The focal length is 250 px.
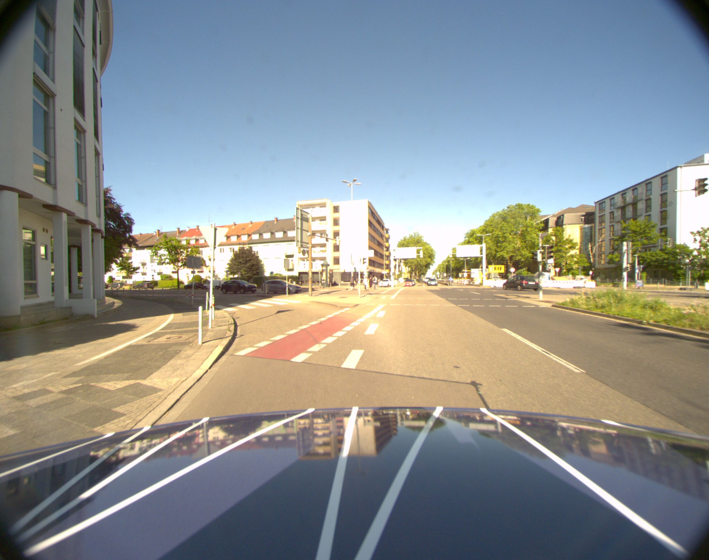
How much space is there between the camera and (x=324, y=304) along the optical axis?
14.4 m

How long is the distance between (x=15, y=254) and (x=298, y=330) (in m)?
8.20

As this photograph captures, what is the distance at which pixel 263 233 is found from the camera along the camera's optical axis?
5895cm

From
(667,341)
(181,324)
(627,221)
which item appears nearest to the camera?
(667,341)

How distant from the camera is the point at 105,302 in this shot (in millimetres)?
13980

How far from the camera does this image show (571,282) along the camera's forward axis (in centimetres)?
3420

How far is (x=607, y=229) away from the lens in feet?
172

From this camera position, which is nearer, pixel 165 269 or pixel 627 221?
pixel 627 221

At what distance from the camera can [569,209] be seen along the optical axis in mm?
65803

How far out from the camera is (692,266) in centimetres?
3596

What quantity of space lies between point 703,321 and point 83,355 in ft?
46.4

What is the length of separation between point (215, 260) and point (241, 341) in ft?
209

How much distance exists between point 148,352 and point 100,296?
11647 mm

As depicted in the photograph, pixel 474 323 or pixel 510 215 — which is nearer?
pixel 474 323

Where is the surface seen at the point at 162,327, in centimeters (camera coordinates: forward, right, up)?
(841, -652, -152)

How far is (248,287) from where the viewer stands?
2701 centimetres

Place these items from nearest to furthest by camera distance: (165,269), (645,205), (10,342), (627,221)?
(10,342) < (645,205) < (627,221) < (165,269)

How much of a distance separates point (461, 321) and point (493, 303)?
7.39 m

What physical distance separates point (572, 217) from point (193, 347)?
7894cm

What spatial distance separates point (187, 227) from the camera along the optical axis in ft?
238

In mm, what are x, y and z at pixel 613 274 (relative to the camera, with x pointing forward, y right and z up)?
(50619, 52344, 1778)

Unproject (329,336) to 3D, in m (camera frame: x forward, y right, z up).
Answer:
(7.20, -0.76, -1.54)

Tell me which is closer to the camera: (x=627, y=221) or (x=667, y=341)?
(x=667, y=341)
